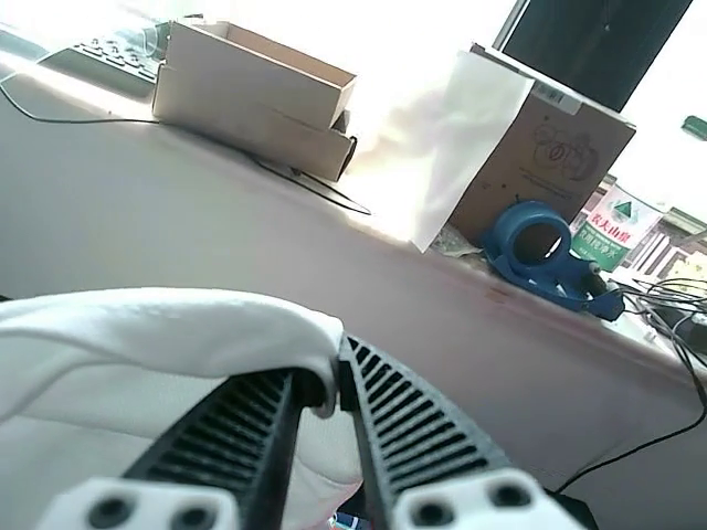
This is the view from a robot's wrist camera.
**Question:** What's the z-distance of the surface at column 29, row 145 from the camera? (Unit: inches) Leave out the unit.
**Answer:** 20.9

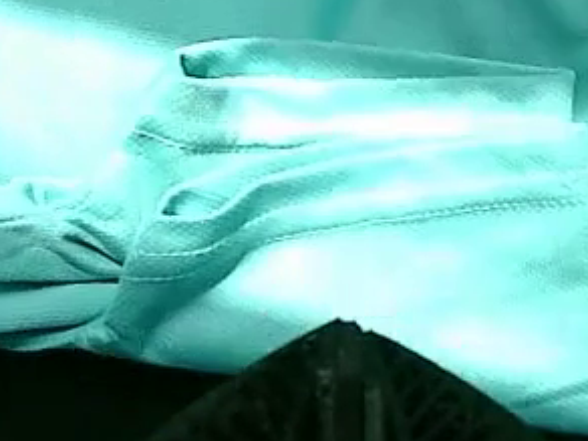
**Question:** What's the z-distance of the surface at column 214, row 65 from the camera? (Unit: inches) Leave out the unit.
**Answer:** 9.4

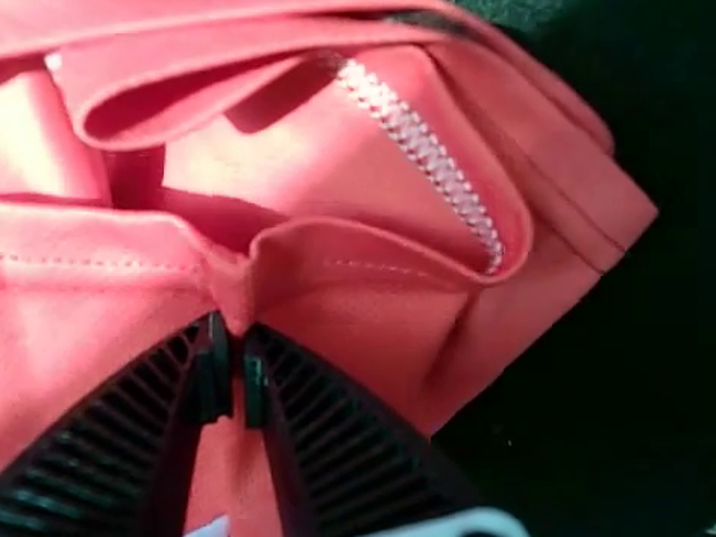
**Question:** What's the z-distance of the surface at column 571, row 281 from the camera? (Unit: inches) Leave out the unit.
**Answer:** 6.1

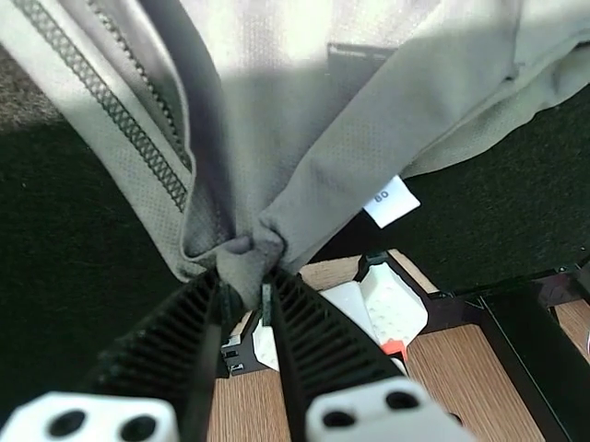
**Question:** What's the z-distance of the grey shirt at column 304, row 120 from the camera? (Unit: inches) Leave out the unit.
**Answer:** 5.9

